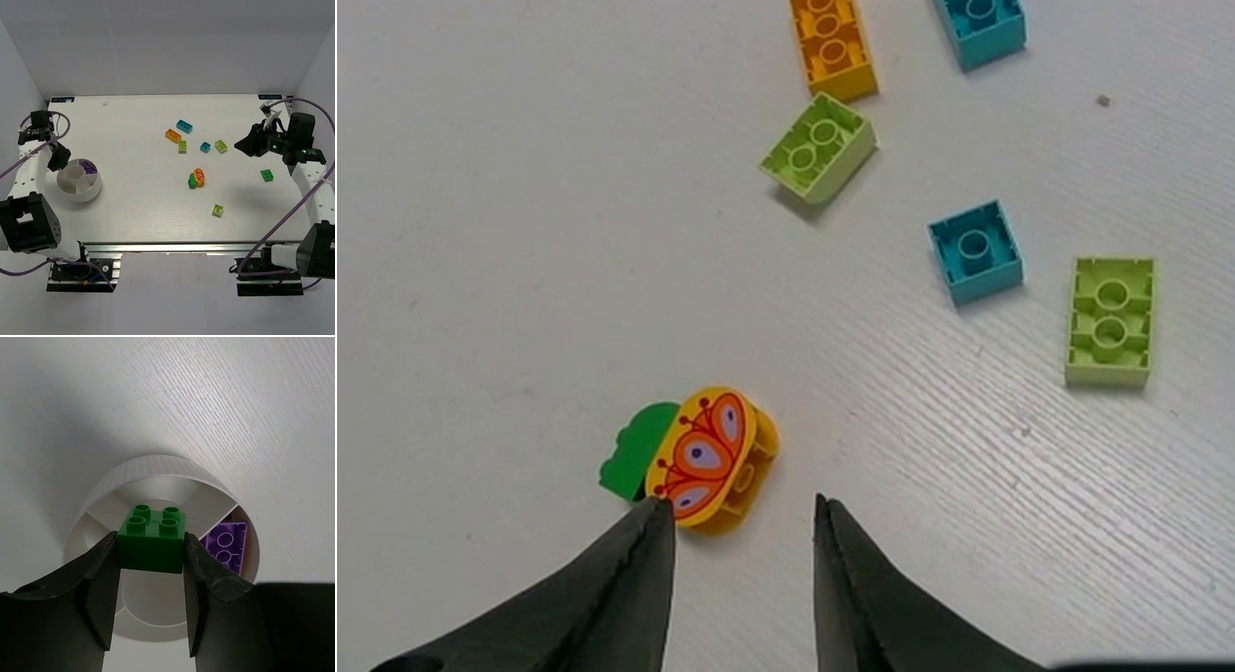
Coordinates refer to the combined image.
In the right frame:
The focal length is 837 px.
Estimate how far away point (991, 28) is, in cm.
37.6
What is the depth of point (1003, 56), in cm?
39.6
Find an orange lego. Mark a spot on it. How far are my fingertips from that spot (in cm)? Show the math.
Where the fingertips would meet: at (743, 518), depth ~ 14.9 cm
Orange lego: at (827, 30), depth ~ 41.3 cm
Forward = object depth - fingertip depth = 41.3 - 14.9 = 26.4 cm
Right of the fingertips ~ 3.1 cm
Down from the fingertips ~ -21.3 cm
Total distance = sqrt(forward**2 + right**2 + down**2) = sqrt(26.4**2 + 3.1**2 + (-21.3)**2) = 34.1 cm
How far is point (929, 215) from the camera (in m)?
0.387
